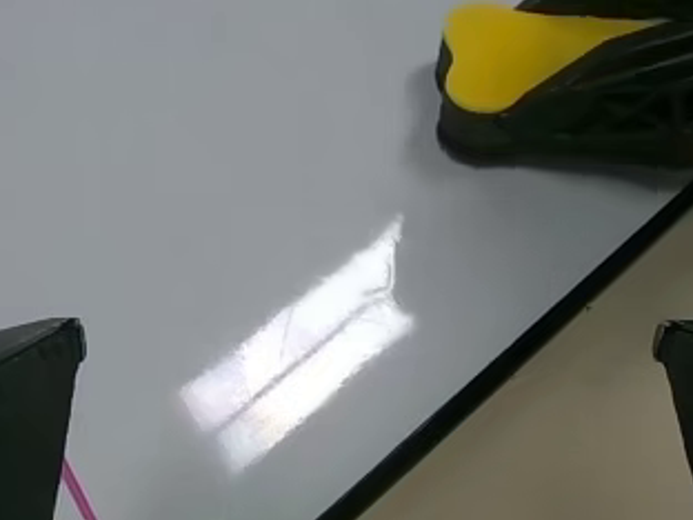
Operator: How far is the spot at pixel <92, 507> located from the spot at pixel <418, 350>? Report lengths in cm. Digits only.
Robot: 8
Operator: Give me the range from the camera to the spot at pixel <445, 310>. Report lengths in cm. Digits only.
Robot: 21
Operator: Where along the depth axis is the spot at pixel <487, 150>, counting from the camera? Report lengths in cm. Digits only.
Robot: 22
